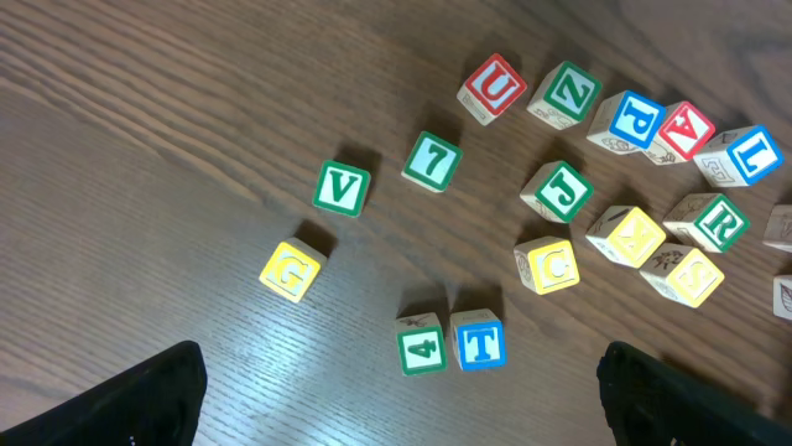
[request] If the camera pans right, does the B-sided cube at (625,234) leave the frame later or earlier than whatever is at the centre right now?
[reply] later
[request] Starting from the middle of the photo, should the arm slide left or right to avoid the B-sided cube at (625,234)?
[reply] left
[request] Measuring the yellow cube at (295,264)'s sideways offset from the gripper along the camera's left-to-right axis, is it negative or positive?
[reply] negative
